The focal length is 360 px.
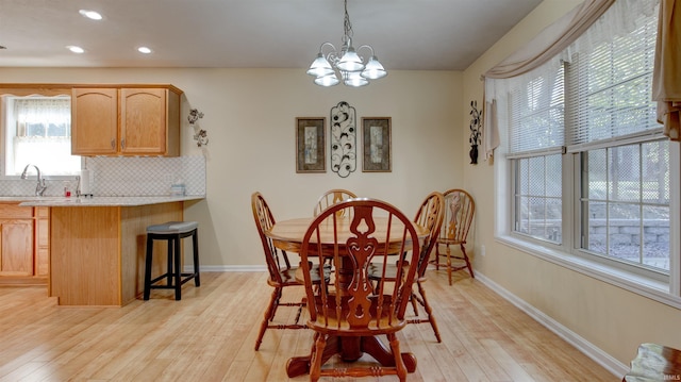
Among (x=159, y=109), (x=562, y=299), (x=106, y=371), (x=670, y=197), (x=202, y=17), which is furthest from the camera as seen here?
(x=159, y=109)

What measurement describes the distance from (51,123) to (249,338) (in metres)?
3.84

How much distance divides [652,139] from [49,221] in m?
4.20

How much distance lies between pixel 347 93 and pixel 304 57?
2.15 feet

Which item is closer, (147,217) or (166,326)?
(166,326)

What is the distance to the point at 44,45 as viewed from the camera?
11.5 feet

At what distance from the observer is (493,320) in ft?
8.77

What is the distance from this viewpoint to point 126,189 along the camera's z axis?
13.8 ft

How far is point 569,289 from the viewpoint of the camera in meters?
2.34

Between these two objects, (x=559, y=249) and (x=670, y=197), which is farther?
(x=559, y=249)

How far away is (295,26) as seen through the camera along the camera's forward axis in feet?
10.2

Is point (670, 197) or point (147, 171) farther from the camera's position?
point (147, 171)

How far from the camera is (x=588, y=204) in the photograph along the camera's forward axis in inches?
93.4

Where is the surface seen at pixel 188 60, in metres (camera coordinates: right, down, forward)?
(-1.66, -1.43, 3.94)

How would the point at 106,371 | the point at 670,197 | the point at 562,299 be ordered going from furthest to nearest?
1. the point at 562,299
2. the point at 106,371
3. the point at 670,197

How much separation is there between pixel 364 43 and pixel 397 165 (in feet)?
4.82

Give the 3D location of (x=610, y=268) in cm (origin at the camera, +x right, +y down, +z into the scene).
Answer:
(157, 45, 209)

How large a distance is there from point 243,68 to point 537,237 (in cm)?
356

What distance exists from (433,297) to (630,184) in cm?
174

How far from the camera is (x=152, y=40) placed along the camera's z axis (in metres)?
3.41

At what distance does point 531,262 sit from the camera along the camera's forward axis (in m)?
2.83

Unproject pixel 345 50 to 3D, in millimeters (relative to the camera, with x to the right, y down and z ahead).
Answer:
(32, -924, 2365)

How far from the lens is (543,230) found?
115 inches
